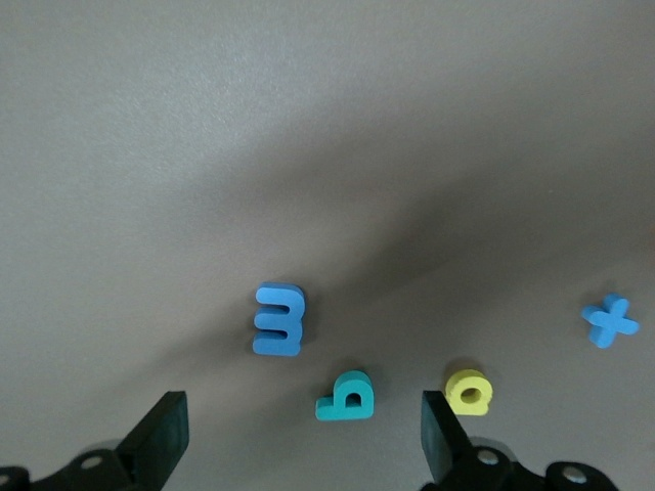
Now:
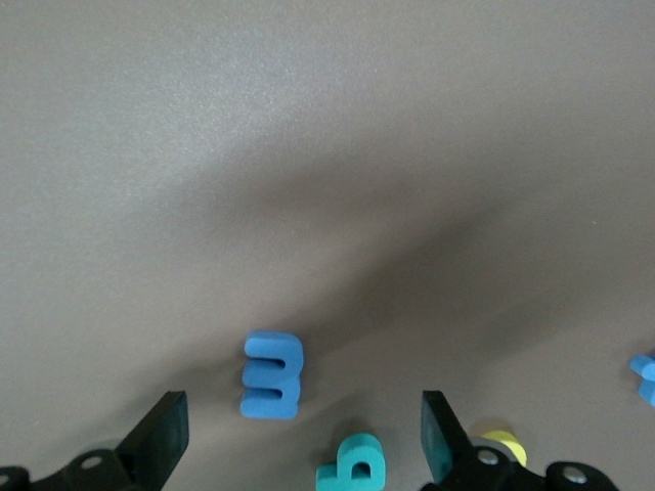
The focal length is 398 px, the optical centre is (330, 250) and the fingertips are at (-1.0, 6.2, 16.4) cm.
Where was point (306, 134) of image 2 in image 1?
[306, 116]
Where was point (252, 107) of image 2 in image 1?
[261, 94]
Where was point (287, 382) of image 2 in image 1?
[291, 325]
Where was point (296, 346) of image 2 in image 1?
[298, 295]
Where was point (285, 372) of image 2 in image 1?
[289, 317]
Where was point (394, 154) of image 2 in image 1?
[380, 133]
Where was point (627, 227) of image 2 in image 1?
[579, 194]
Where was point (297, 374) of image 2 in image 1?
[299, 319]
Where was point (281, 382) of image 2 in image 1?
[286, 325]
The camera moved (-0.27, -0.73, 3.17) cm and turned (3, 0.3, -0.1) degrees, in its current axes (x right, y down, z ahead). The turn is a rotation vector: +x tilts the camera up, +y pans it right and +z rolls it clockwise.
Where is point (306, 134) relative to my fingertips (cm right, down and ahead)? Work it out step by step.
In image 1: (306, 116)
Lens distortion: small
Without the rotation = (306, 116) rotated by (-3, -0.3, 0.1) degrees = (305, 139)
Shift in y = 139 - 134 = 5 px, too small to triangulate
Depth by eye ≈ 14.8 cm
Right of the camera = (x - centre x) × depth / focal length = (306 - 330) × 14.8 / 398 = -0.9 cm
Down from the camera = (y - centre y) × depth / focal length = (134 - 250) × 14.8 / 398 = -4.3 cm
From the fingertips = (right, down, depth) - fingertips = (-0.9, -4.3, 14.8) - (-1.0, 6.2, 16.4) = (0.1, -10.5, -1.6) cm
Between the fingers? no
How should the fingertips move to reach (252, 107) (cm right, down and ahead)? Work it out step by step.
In image 1: (261, 94)
Lens distortion: small, but there's too little parallax to triangulate reliably
Depth by eye ≈ 14.4 cm
Right of the camera = (x - centre x) × depth / focal length = (252 - 330) × 14.4 / 398 = -2.8 cm
Down from the camera = (y - centre y) × depth / focal length = (107 - 250) × 14.4 / 398 = -5.2 cm
From the fingertips = (right, down, depth) - fingertips = (-2.8, -5.2, 14.4) - (-1.0, 6.2, 16.4) = (-1.8, -11.4, -2.0) cm
Between the fingers? no
